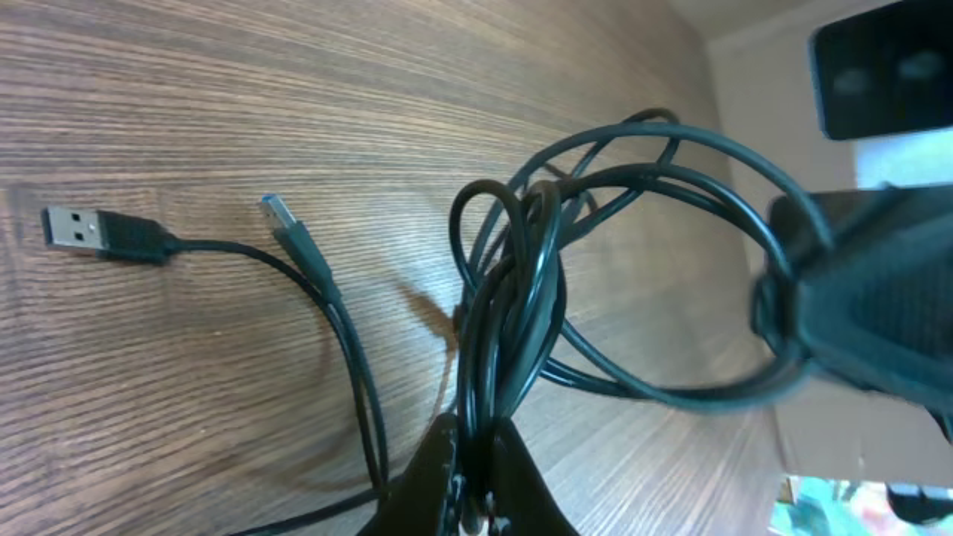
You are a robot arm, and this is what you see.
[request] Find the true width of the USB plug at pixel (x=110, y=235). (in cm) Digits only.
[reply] 1.4
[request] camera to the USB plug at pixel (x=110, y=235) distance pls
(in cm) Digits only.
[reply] 14.8
